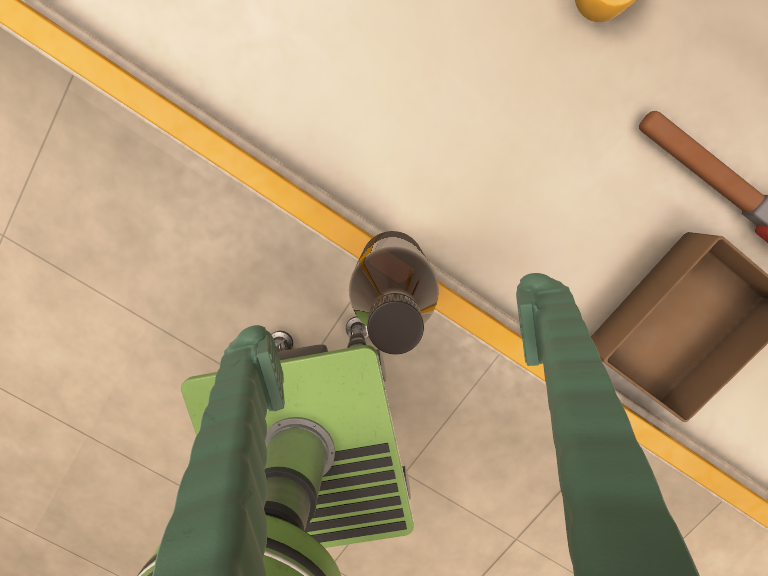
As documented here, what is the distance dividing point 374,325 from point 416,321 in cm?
2.5

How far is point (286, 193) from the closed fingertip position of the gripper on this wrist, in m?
0.280

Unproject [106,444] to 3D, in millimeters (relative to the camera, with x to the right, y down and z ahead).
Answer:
(-1168, 659, 1638)

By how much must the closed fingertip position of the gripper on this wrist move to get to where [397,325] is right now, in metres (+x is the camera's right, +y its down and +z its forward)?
(0.001, -0.004, -0.002)

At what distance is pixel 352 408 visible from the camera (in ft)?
3.323

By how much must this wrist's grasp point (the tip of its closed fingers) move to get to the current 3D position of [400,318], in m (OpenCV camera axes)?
(0.002, -0.008, -0.003)

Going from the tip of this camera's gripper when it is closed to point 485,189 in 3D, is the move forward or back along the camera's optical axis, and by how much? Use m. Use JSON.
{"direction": "forward", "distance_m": 0.269}

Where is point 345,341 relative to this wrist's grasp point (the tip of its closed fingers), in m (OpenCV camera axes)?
(-0.158, 0.183, 1.287)

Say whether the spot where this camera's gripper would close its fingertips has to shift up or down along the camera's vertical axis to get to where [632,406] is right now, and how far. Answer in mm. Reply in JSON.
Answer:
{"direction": "down", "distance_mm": 137}

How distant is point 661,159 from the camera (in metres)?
0.490

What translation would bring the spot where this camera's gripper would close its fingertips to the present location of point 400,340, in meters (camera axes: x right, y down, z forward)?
(0.003, 0.005, 0.000)

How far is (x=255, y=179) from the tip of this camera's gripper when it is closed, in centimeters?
30.2

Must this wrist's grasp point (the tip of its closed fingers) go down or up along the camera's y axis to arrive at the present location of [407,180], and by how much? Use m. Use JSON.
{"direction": "up", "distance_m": 0.164}

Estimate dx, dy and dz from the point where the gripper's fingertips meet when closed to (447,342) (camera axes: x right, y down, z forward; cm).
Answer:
(24.0, 18.6, 128.3)

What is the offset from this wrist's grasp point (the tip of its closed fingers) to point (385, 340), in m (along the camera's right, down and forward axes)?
(-0.006, 0.005, 0.000)

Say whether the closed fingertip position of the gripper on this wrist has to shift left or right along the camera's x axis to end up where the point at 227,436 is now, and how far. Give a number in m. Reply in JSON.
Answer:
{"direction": "left", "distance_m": 0.058}

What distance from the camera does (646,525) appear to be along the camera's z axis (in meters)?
0.068

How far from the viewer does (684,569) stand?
60 mm

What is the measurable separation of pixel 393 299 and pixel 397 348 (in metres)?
0.030

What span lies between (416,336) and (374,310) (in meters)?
0.030
